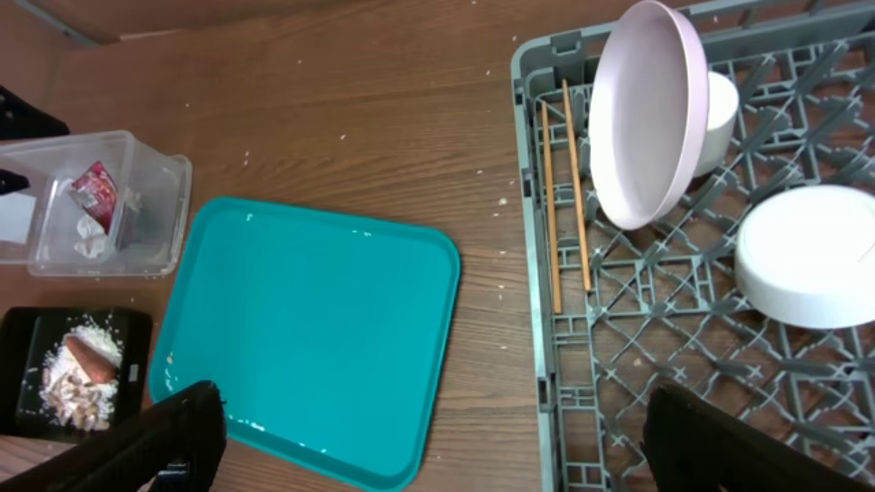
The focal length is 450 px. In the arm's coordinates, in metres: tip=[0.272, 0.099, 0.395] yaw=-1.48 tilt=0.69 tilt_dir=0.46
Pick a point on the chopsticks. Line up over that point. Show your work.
Chopsticks: at (577, 193)
Going straight down, the gripper lands at: (538, 356)
Error right in the image: about 0.042 m
Error up in the image: about 0.168 m
Image right, in the arm's axes = (cos(yaw), sin(yaw)) = (cos(-1.48), sin(-1.48)) = (0.091, -0.996)
Image up, in the arm's axes = (-sin(yaw), cos(yaw)) = (0.996, 0.091)
Move = error right * image right + error up * image up = 0.042 * (0.091, -0.996) + 0.168 * (0.996, 0.091) = (0.171, -0.027) m
New position = tip + move = (0.272, 0.099) + (0.171, -0.027) = (0.443, 0.072) m
Length of the move = sqrt(0.171^2 + (-0.027)^2) = 0.173 m
Lined up to begin with (within 0.02 m)? 0.173 >= 0.02, so no
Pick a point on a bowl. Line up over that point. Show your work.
Bowl: at (814, 253)
Going straight down, the gripper lands at: (538, 356)
Error right in the image: about 0.208 m
Error up in the image: about 0.078 m
Image right, in the arm's axes = (cos(yaw), sin(yaw)) = (cos(-1.48), sin(-1.48)) = (0.091, -0.996)
Image up, in the arm's axes = (-sin(yaw), cos(yaw)) = (0.996, 0.091)
Move = error right * image right + error up * image up = 0.208 * (0.091, -0.996) + 0.078 * (0.996, 0.091) = (0.097, -0.200) m
New position = tip + move = (0.272, 0.099) + (0.097, -0.200) = (0.369, -0.101) m
Length of the move = sqrt(0.097^2 + (-0.200)^2) = 0.222 m
Lined up to begin with (within 0.02 m)? 0.222 >= 0.02, so no
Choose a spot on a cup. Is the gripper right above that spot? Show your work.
Cup: at (718, 125)
Going straight down, the gripper lands at: (538, 356)
Error right in the image: about 0.152 m
Error up in the image: about 0.185 m
Image right, in the arm's axes = (cos(yaw), sin(yaw)) = (cos(-1.48), sin(-1.48)) = (0.091, -0.996)
Image up, in the arm's axes = (-sin(yaw), cos(yaw)) = (0.996, 0.091)
Move = error right * image right + error up * image up = 0.152 * (0.091, -0.996) + 0.185 * (0.996, 0.091) = (0.198, -0.135) m
New position = tip + move = (0.272, 0.099) + (0.198, -0.135) = (0.470, -0.036) m
Length of the move = sqrt(0.198^2 + (-0.135)^2) = 0.240 m
Lined up (within 0.02 m)? 0.240 >= 0.02, so no
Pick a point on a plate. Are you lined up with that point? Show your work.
Plate: at (650, 115)
Going straight down, the gripper lands at: (538, 356)
Error right in the image: about 0.101 m
Error up in the image: about 0.199 m
Image right, in the arm's axes = (cos(yaw), sin(yaw)) = (cos(-1.48), sin(-1.48)) = (0.091, -0.996)
Image up, in the arm's axes = (-sin(yaw), cos(yaw)) = (0.996, 0.091)
Move = error right * image right + error up * image up = 0.101 * (0.091, -0.996) + 0.199 * (0.996, 0.091) = (0.207, -0.082) m
New position = tip + move = (0.272, 0.099) + (0.207, -0.082) = (0.479, 0.017) m
Length of the move = sqrt(0.207^2 + (-0.082)^2) = 0.223 m
Lined up (within 0.02 m)? 0.223 >= 0.02, so no
